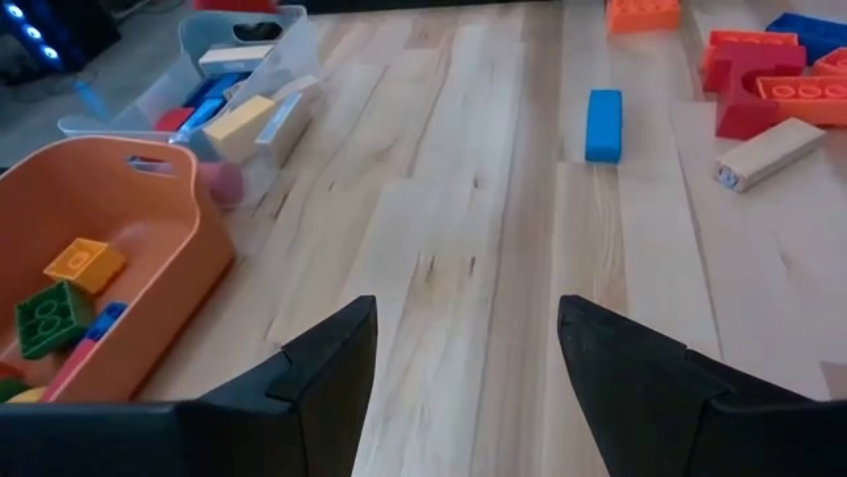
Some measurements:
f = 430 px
As seen from the camera, a string stretched from the gripper to the green block at <54, 317> would run in which direction, left or right?
Left
Hit the green block at <54, 317> sideways toward the farthest side edge of the frame. Which way is that, left or right?
Right
Would the camera flash's light be weaker by the time it reached the small red block at <180, 114> than at the green block at <54, 317>?
Yes
Would the small red block at <180, 114> be cut away before the middle if you cropped the photo bit by bit from its right side?
No
For an observer way out past the small red block at <180, 114> and the green block at <54, 317>, facing the camera, which would be the background object, the small red block at <180, 114> or the green block at <54, 317>?
The green block
Would the small red block at <180, 114> have a bigger row number than the green block at <54, 317> in an image array where row 0 is the top?
No
